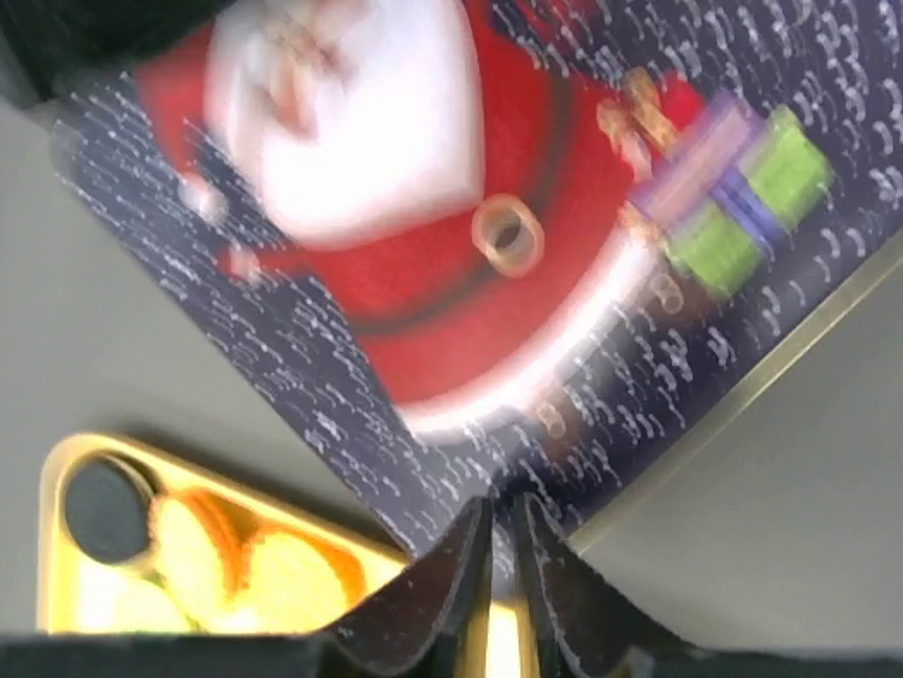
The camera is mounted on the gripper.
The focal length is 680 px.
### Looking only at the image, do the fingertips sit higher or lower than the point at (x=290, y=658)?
In the image, the fingertips appear higher than the point at (x=290, y=658).

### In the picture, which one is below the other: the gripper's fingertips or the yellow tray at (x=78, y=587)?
The yellow tray at (x=78, y=587) appears below the gripper's fingertips in the picture.

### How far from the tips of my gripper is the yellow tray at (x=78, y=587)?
9.7 in in a straight line.

